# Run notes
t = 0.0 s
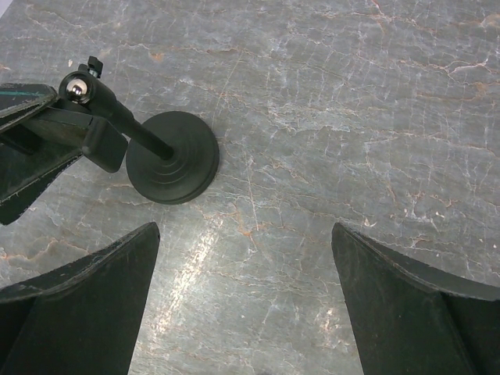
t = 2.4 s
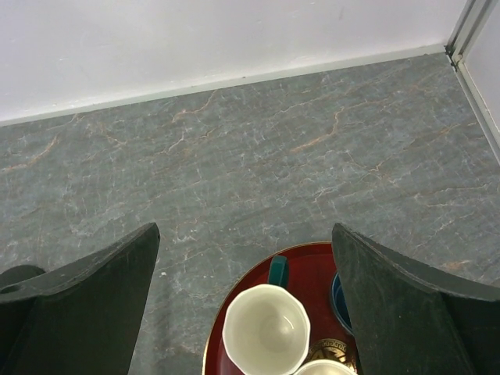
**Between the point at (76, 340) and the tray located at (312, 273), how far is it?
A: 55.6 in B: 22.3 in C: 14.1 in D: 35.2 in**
C

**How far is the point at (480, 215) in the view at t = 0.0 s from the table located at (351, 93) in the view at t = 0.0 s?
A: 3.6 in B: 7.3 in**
B

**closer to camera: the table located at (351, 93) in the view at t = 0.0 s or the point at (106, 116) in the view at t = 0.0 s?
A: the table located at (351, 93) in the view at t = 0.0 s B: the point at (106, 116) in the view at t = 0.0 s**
B

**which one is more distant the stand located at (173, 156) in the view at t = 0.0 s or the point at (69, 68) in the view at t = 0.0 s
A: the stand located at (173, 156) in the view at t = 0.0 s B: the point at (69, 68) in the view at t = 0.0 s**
B

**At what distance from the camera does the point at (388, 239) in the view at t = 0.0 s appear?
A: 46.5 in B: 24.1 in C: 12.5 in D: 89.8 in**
C

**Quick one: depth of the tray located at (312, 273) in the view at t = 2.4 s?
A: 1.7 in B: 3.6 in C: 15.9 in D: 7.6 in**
C

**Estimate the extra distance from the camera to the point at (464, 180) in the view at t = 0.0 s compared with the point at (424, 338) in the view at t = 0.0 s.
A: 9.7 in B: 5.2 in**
A

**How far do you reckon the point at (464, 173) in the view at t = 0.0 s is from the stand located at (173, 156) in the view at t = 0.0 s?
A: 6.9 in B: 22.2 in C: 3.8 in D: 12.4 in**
D

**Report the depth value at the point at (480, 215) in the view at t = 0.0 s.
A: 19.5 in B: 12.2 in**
B

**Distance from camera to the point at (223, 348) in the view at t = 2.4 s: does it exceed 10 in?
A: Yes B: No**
A

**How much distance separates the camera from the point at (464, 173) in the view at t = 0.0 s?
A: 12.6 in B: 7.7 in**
A

